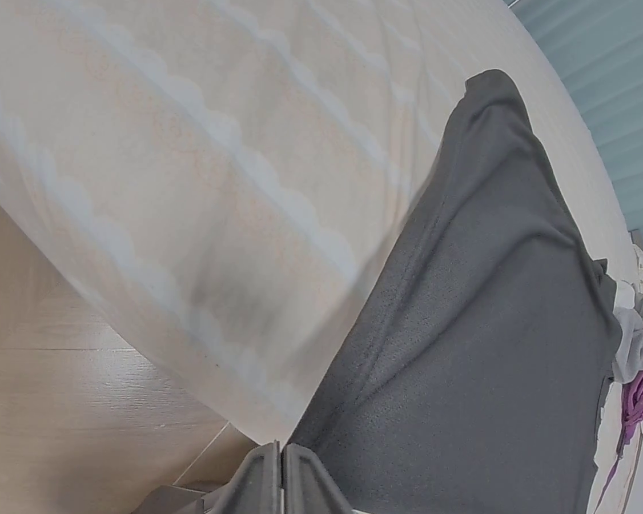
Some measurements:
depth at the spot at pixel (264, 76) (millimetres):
160
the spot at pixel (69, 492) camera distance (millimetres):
291
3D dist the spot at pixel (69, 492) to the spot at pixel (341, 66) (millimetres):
693
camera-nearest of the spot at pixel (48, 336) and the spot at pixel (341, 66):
spot at pixel (341, 66)
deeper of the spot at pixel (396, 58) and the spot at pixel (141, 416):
spot at pixel (141, 416)
